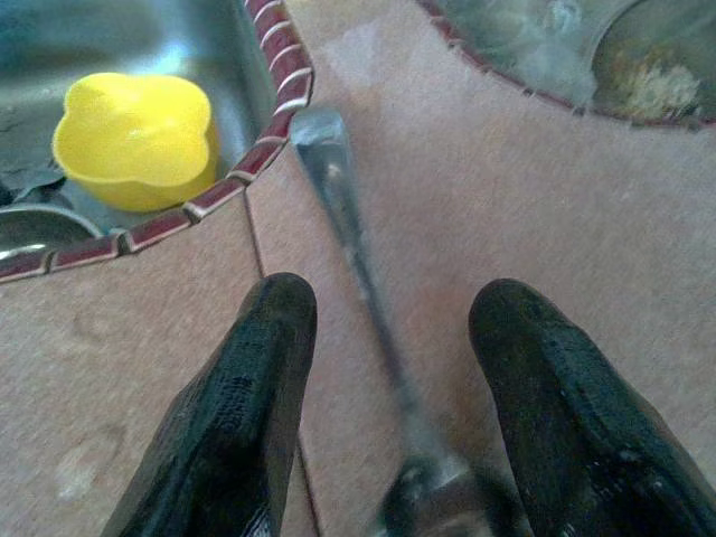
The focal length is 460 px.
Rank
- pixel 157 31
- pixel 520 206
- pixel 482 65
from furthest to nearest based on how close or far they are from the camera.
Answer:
pixel 157 31 > pixel 482 65 > pixel 520 206

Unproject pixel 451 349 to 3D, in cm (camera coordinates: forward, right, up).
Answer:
(11.9, 2.4, -2.1)

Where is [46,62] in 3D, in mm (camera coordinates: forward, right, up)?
(373, -260, 172)

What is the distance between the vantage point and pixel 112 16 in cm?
36.0

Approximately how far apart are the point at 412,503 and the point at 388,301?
51mm

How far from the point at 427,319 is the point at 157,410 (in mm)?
72

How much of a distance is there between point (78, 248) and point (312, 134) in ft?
0.27

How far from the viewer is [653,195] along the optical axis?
0.491 feet

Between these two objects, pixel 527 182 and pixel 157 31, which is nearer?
pixel 527 182

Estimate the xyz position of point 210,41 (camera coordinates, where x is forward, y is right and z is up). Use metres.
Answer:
(0.369, -0.122, 0.187)

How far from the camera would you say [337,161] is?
15.4 centimetres

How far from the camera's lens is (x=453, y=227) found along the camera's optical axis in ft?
0.46

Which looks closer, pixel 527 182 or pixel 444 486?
pixel 444 486

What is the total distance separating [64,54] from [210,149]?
0.19 metres

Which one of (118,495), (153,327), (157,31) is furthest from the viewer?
(157,31)

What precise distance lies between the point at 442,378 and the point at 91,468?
0.279 feet

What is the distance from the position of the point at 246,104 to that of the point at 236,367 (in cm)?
32.3

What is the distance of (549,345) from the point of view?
72mm

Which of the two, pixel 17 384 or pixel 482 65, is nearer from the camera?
pixel 17 384

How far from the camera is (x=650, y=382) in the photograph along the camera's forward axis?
0.379ft

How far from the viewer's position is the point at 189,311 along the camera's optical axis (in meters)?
0.12

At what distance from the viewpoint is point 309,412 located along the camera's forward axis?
109 millimetres

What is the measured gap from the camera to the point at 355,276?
0.429 ft
